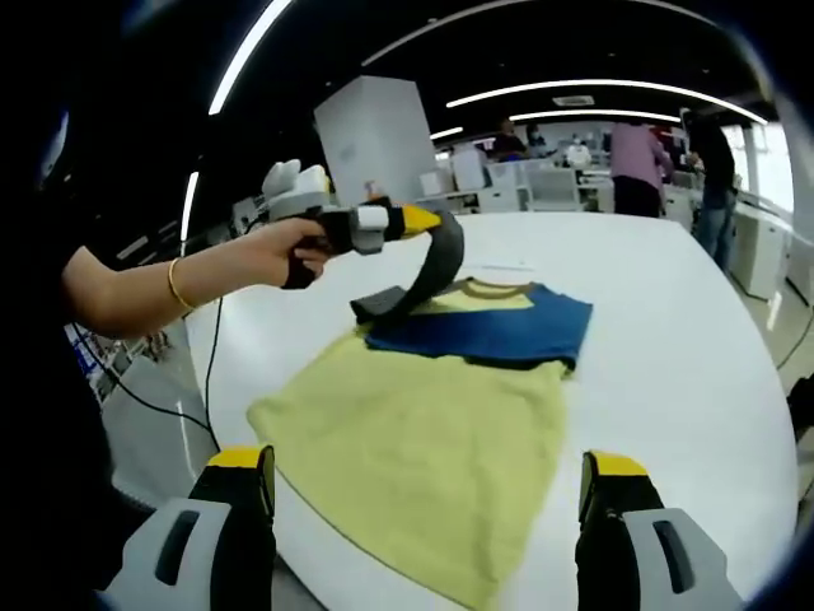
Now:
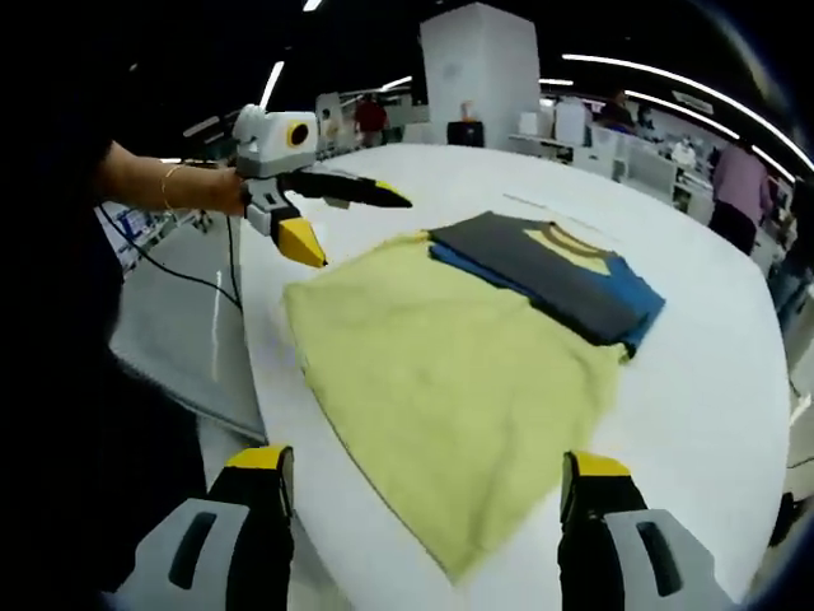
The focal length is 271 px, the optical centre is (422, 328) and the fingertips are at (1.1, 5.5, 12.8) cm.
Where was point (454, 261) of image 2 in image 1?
[390, 346]
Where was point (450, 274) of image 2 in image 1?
[389, 358]
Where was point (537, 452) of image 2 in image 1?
[514, 485]
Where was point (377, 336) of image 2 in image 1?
[342, 435]
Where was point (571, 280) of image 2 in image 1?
[499, 326]
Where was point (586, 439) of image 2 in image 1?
[554, 458]
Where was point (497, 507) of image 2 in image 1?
[496, 539]
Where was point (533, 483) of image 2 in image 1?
[522, 509]
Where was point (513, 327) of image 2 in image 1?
[456, 387]
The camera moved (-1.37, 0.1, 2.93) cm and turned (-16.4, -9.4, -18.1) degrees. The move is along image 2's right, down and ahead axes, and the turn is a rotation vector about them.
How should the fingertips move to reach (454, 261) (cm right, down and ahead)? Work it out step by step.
Same point in image 1: (390, 346)
Lens distortion: too large to triangulate
Estimated depth ≈ 34.1 cm
Right of the camera ≈ 4.1 cm
Down from the camera ≈ -8.6 cm
Offset = (right, down, depth) − fingertips = (4.1, -8.6, 34.1) − (1.1, 5.5, 12.8) = (3.0, -14.1, 21.3) cm
Between the fingers? no
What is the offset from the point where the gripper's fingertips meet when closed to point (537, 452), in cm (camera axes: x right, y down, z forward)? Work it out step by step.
Same point in image 1: (514, 485)
Lens distortion: too large to triangulate
Estimated depth ≈ 16.0 cm
Right of the camera ≈ 7.9 cm
Down from the camera ≈ 8.5 cm
Offset = (right, down, depth) − fingertips = (7.9, 8.5, 16.0) − (1.1, 5.5, 12.8) = (6.8, 3.0, 3.2) cm
Between the fingers? no
